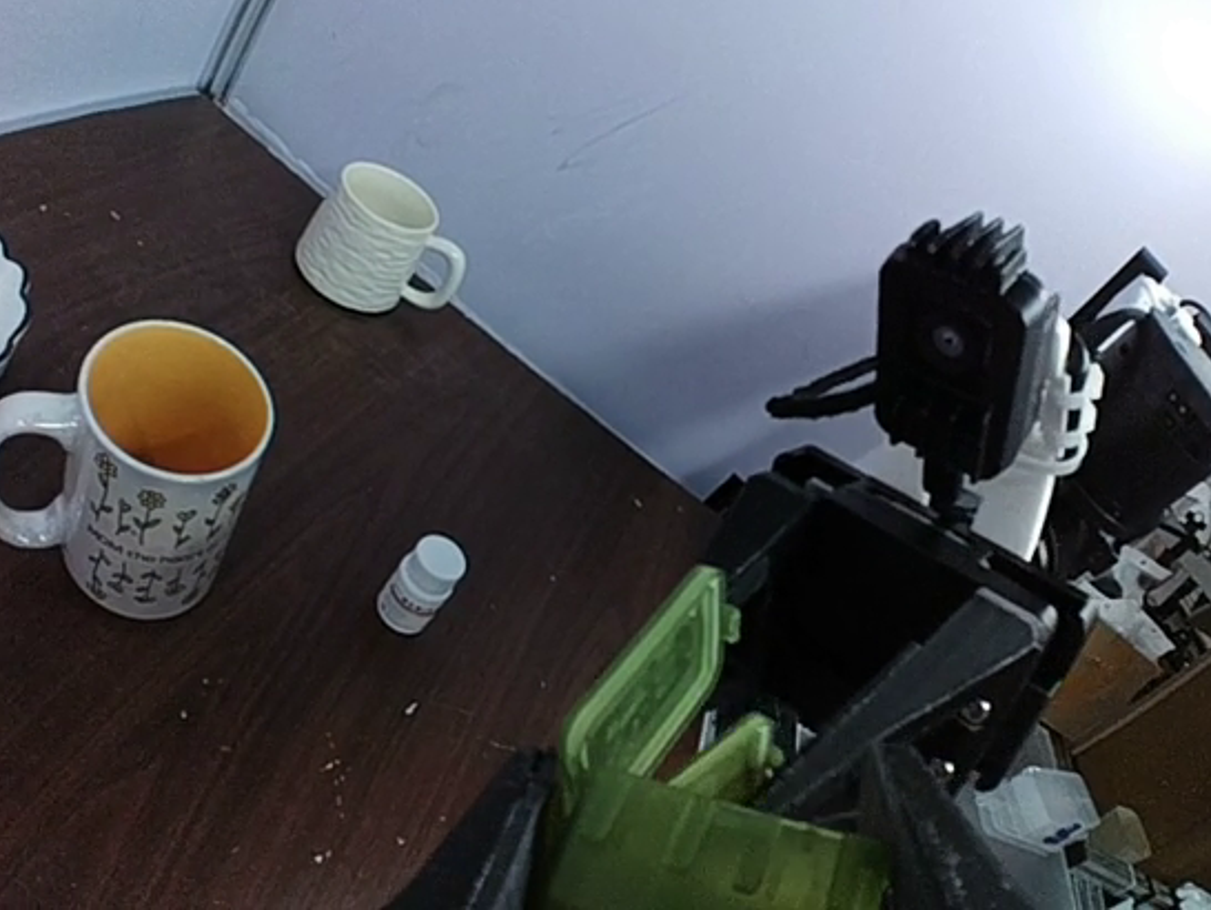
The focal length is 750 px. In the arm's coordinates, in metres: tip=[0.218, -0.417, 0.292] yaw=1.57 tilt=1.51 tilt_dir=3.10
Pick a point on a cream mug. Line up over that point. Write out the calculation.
Cream mug: pixel (163, 427)
Going straight down, the gripper lands: below the picture
Gap right in the picture: about -0.169 m
Gap up in the picture: about 0.190 m
Picture right, in the arm's axes = (cos(yaw), sin(yaw)) = (cos(1.57), sin(1.57)) = (0.001, 1.000)
Picture up, in the arm's axes = (-sin(yaw), cos(yaw)) = (-1.000, 0.001)
Move = gap right * picture right + gap up * picture up = -0.169 * (0.001, 1.000) + 0.190 * (-1.000, 0.001) = (-0.190, -0.169) m
New position = tip + move = (0.218, -0.417) + (-0.190, -0.169) = (0.028, -0.586) m
Distance to move = sqrt((-0.190)^2 + (-0.169)^2) = 0.254 m
Lined up before the move (within 0.02 m)? 0.254 >= 0.02, so no
